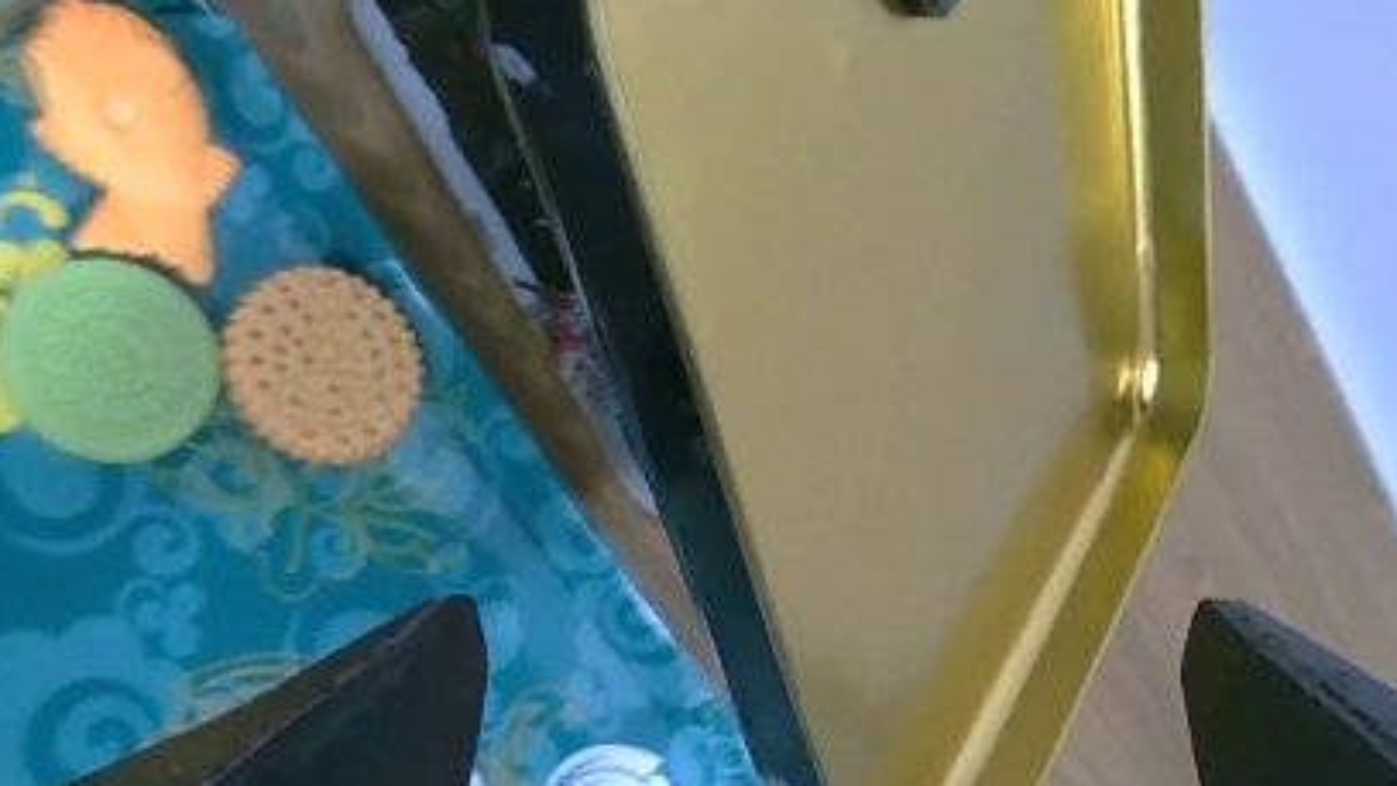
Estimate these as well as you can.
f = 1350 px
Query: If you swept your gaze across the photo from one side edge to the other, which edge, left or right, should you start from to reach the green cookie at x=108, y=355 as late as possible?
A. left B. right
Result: B. right
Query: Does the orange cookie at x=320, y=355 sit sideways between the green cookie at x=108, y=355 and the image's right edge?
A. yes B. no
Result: A. yes
